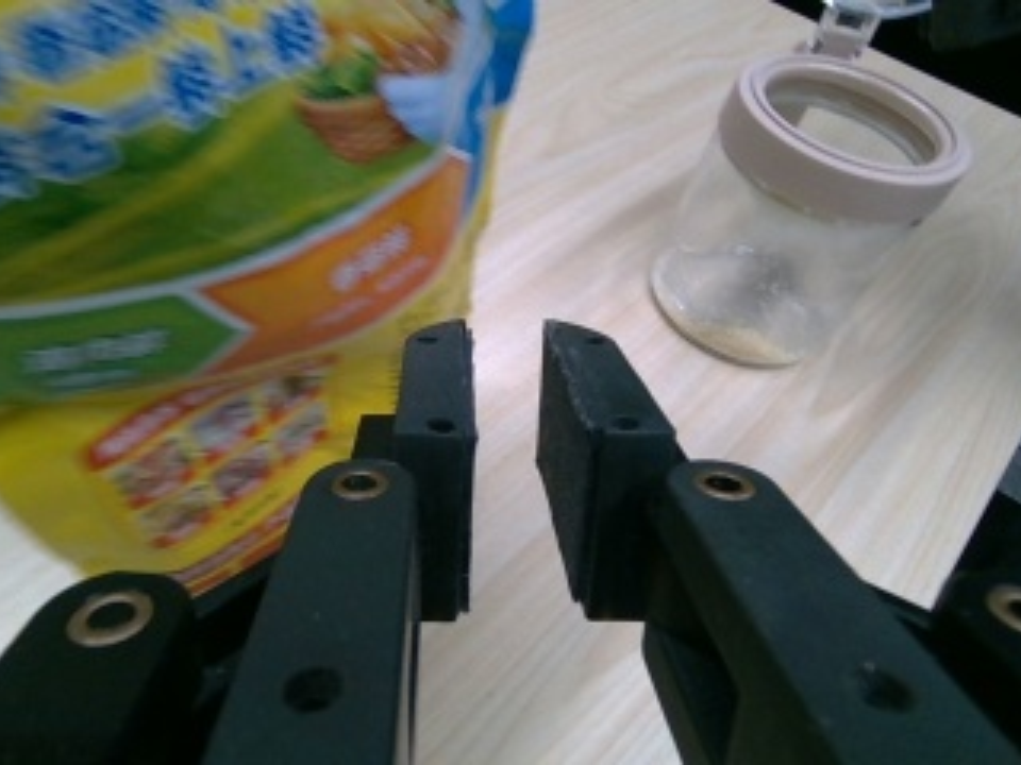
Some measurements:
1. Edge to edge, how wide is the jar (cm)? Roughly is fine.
8 cm.
